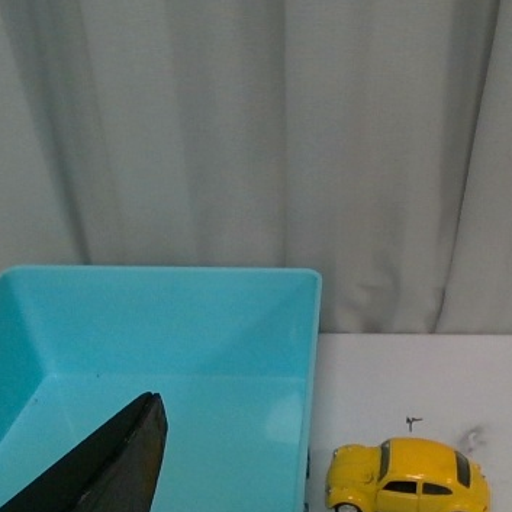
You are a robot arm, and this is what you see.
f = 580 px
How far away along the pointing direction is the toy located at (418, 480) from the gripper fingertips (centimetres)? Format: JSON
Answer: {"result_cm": 16.7}
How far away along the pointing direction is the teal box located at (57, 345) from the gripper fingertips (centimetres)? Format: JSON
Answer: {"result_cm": 30.2}
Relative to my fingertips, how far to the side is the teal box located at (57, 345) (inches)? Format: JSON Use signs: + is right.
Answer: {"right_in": -9.3}
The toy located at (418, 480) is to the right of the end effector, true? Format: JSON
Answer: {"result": true}
